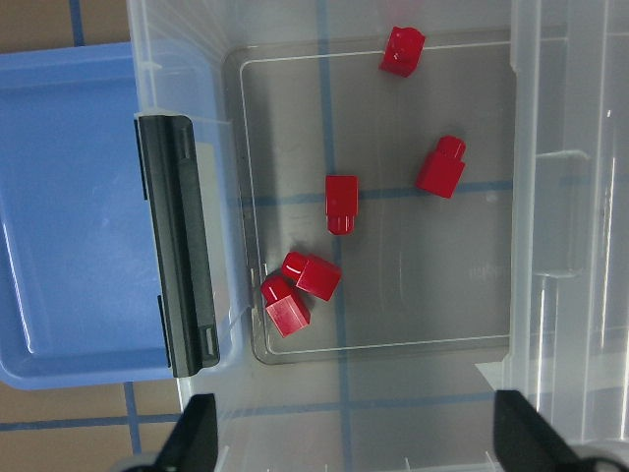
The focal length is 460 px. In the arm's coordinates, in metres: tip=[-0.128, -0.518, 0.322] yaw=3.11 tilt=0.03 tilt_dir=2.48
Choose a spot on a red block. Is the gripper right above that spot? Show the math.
Red block: pixel (317, 277)
Where the gripper would land: (324, 254)
Offset right in the image ≈ -0.008 m
Offset up in the image ≈ -0.017 m
Image right, in the arm's axes = (cos(yaw), sin(yaw)) = (cos(3.11), sin(3.11)) = (-1.000, 0.032)
Image up, in the arm's axes = (-sin(yaw), cos(yaw)) = (-0.032, -1.000)
Move = offset right · image right + offset up · image up = -0.008 · (-1.000, 0.032) + (-0.017) · (-0.032, -1.000) = (0.009, 0.017) m
Goal = tip + move = (-0.128, -0.518) + (0.009, 0.017) = (-0.119, -0.501) m
Length of the move = √(0.009² + 0.017²) = 0.019 m
Lined up (within 0.02 m)? 0.019 < 0.02, so yes
